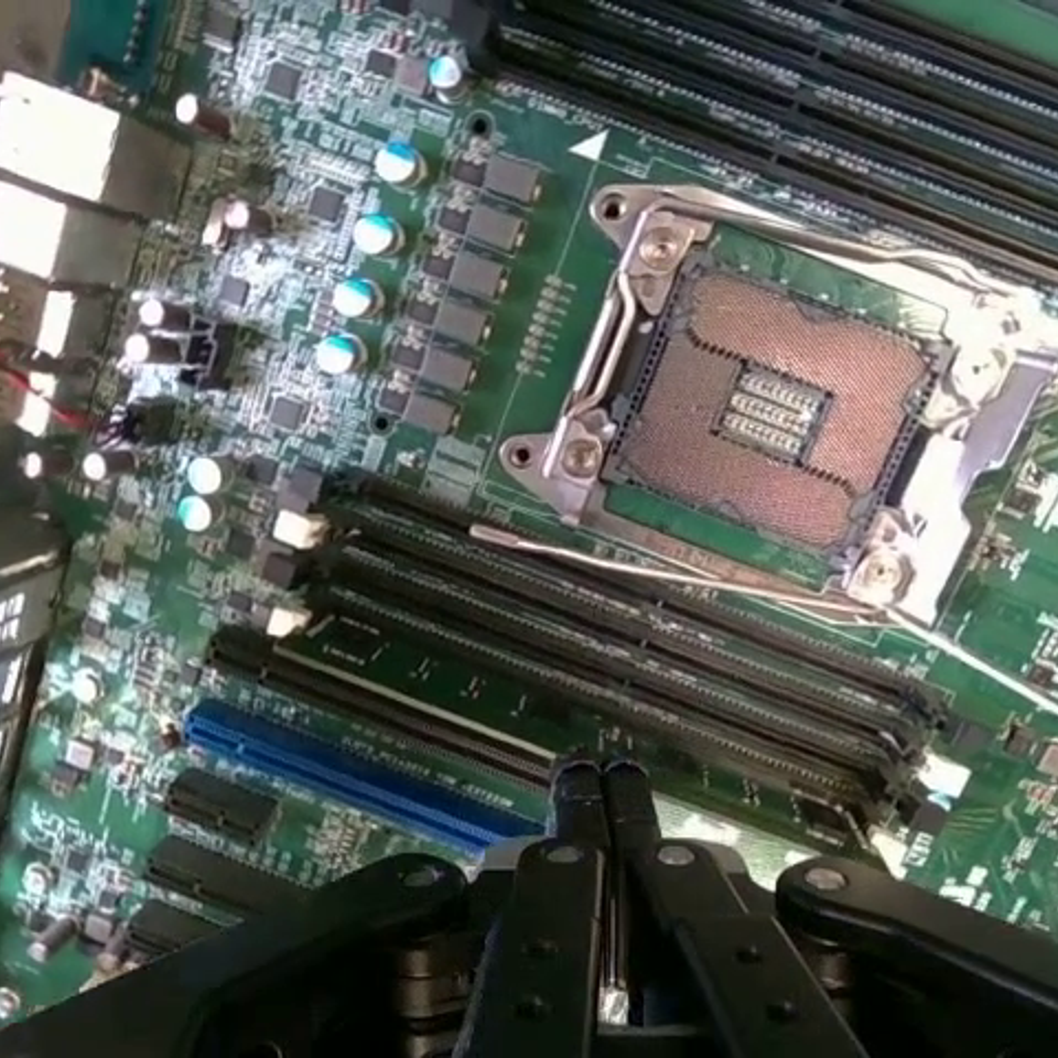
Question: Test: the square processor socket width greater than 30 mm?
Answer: Yes.

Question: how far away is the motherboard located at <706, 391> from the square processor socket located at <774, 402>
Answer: 15 mm.

